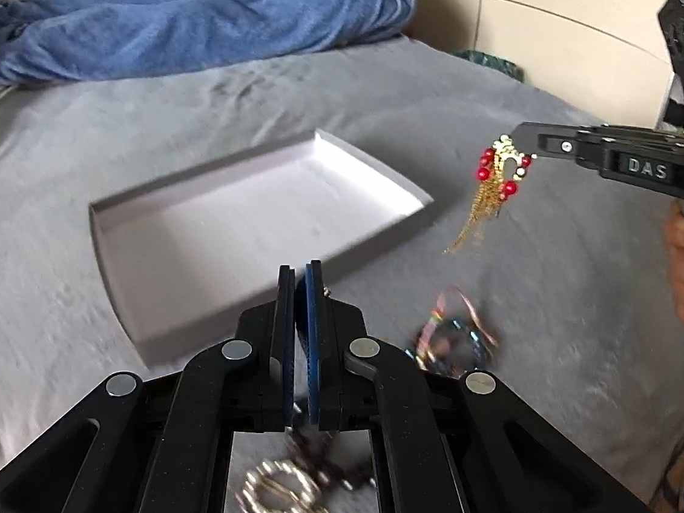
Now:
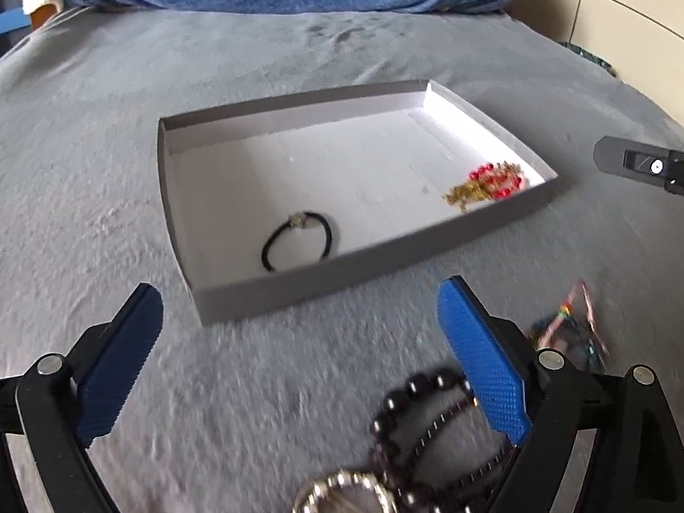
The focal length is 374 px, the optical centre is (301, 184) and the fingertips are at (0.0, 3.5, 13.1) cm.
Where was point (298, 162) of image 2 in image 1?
[207, 224]
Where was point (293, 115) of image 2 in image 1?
[201, 183]
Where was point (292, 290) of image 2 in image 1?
[207, 330]
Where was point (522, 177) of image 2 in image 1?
[402, 206]
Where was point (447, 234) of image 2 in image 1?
[335, 266]
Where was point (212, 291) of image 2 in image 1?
[149, 340]
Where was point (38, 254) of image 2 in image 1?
[10, 329]
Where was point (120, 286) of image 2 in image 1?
[80, 347]
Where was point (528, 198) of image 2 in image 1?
[409, 223]
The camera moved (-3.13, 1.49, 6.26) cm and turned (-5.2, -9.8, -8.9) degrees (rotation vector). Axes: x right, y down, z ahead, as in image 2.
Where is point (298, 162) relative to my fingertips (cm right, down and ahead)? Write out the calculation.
Match in image 1: (207, 224)
Lens distortion: too large to triangulate
Estimated depth ≈ 32.1 cm
Right of the camera = (x - centre x) · depth / focal length = (298 - 301) · 32.1 / 374 = -0.3 cm
Down from the camera = (y - centre y) · depth / focal length = (162 - 184) · 32.1 / 374 = -1.9 cm
From the fingertips = (right, down, depth) - fingertips = (-0.3, -1.9, 32.1) - (0.0, 3.5, 13.1) = (-0.3, -5.4, 19.0) cm
Between the fingers? no
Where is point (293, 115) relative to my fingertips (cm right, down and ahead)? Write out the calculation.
Match in image 1: (201, 183)
Lens distortion: too large to triangulate
Estimated depth ≈ 35.6 cm
Right of the camera = (x - centre x) · depth / focal length = (293 - 301) · 35.6 / 374 = -0.8 cm
Down from the camera = (y - centre y) · depth / focal length = (115 - 184) · 35.6 / 374 = -6.6 cm
From the fingertips = (right, down, depth) - fingertips = (-0.8, -6.6, 35.6) - (0.0, 3.5, 13.1) = (-0.8, -10.1, 22.5) cm
Between the fingers? no
